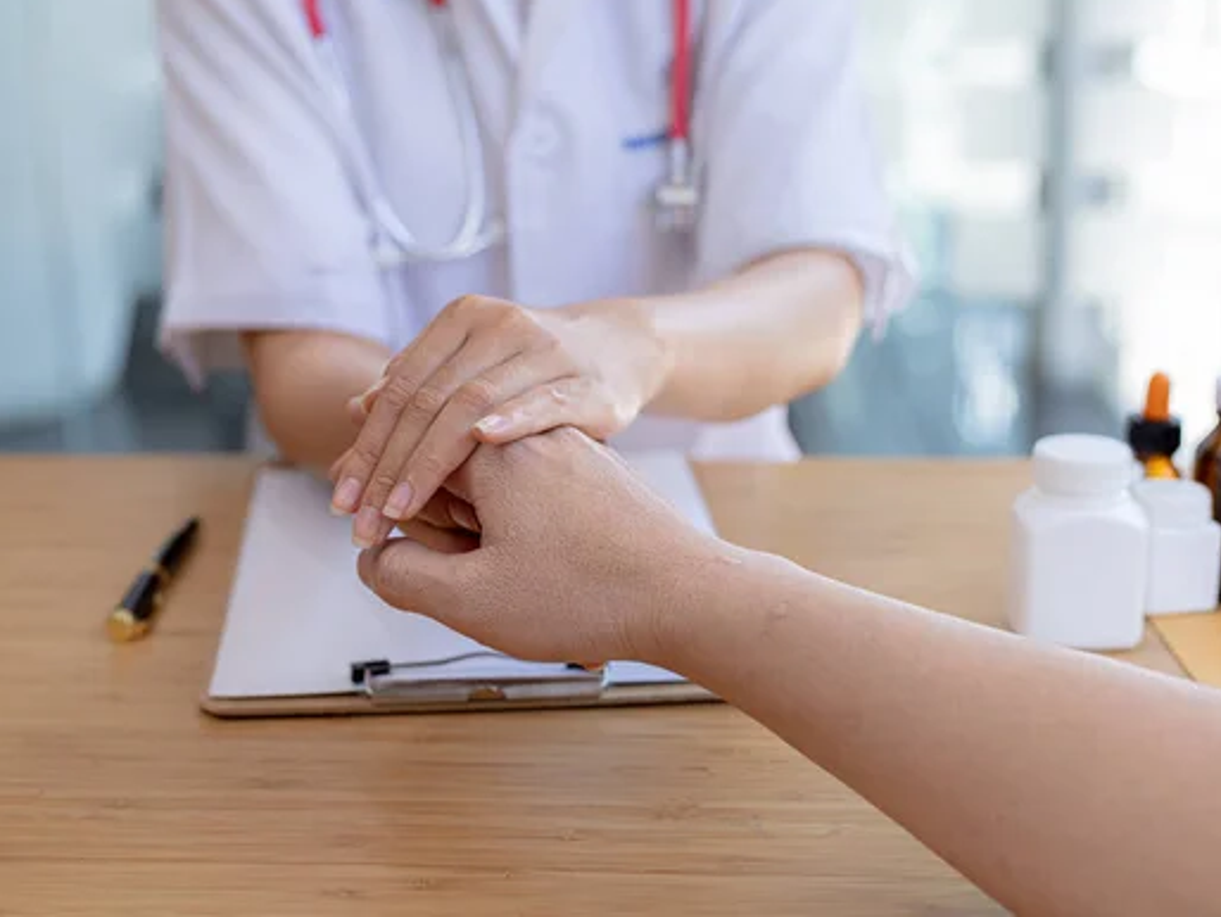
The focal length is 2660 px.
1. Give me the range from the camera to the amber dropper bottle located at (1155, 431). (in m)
1.28 m
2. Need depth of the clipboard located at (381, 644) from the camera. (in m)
1.22 m
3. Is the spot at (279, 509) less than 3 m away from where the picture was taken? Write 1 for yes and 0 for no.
1
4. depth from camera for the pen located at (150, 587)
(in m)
1.29 m
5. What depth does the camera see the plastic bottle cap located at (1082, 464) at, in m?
1.18 m
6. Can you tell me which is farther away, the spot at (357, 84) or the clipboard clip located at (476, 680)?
the spot at (357, 84)
